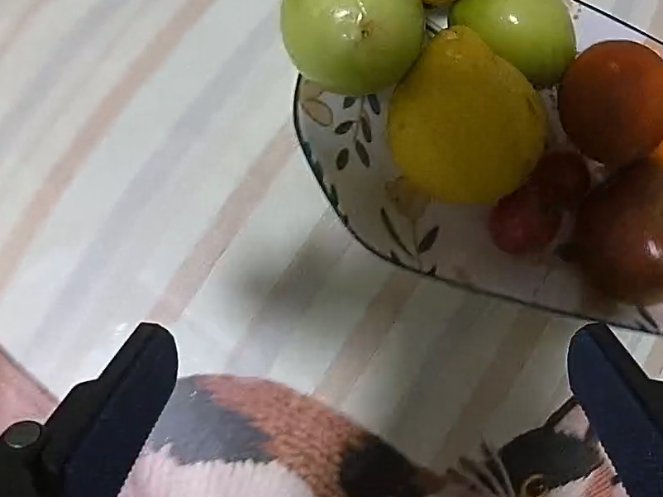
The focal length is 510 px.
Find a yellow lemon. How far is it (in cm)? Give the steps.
Pixel: (461, 117)
Endpoints: (409, 186), (515, 67)
Size in the image = sqrt((515 - 409)^2 + (186 - 67)^2) = 159 px
Real size: about 5.8 cm
Depth = focal length * real size / size in the image = 510 * 5.8 / 159 = 18.6 cm
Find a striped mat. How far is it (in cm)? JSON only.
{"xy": [76, 84], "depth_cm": 21.6}
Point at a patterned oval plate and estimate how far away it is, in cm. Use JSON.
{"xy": [342, 158], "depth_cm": 21.0}
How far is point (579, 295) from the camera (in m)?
0.21
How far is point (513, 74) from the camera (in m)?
0.18
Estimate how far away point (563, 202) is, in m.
0.22
